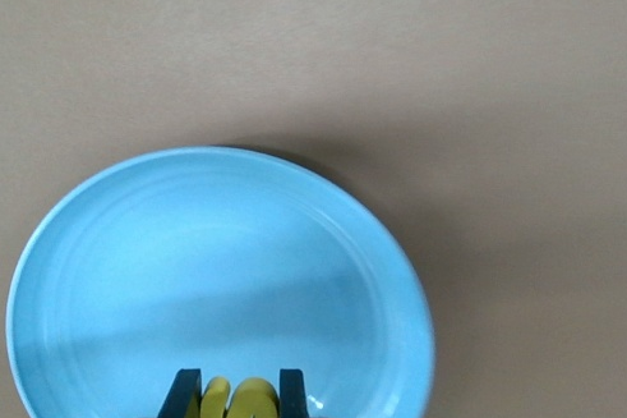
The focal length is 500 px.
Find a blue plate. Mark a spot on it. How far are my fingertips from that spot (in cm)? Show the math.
Where the fingertips would meet: pixel (238, 397), depth: about 16.4 cm
Blue plate: pixel (221, 261), depth: about 23.7 cm
Ahead = object depth - fingertip depth = 23.7 - 16.4 = 7.3 cm
Right of the fingertips: about -1.3 cm
Down from the fingertips: about -3.8 cm
Straight-line distance = sqrt(ahead^2 + right^2 + down^2) = sqrt(7.3^2 + (-1.3)^2 + (-3.8)^2) = 8.3 cm
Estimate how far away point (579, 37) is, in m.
0.207
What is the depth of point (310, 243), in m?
0.229
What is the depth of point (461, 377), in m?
0.250
